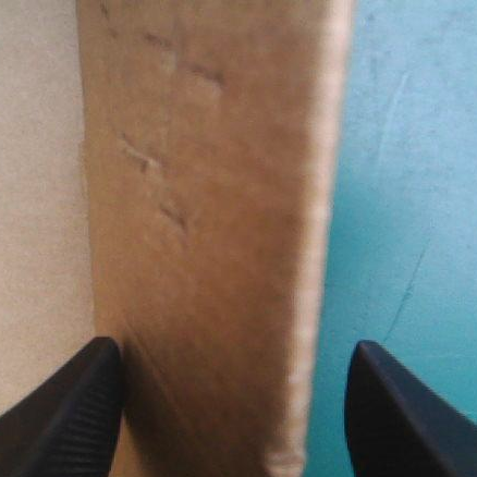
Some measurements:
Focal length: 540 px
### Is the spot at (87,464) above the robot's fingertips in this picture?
no

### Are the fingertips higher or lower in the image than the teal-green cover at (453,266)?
lower

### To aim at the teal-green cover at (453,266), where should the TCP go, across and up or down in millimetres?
right by 67 millimetres, up by 7 millimetres

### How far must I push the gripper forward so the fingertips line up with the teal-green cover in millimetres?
48 millimetres

